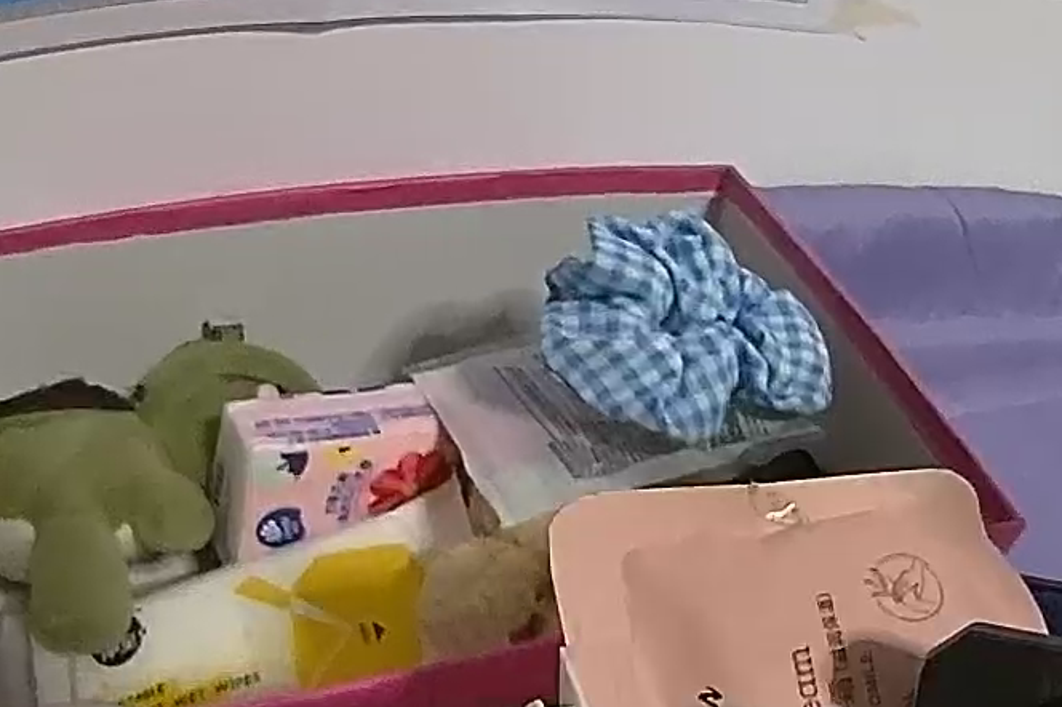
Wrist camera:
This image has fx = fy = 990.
<question>Destination is the tissue pack near [336, 477]. Moving the pouch near [760, 693] there: closer to the camera or farther from the camera?</question>
<answer>farther</answer>
<question>The green plush near [72, 485] doesn't move. Which way, right or left, does the blue gingham scrunchie near [688, 325] need to travel in the image to reach it?</question>
<answer>left</answer>
<question>With respect to the green plush near [72, 485], is the tissue pack near [336, 477] on the right or the left as seen in the photo?</question>
<answer>right</answer>
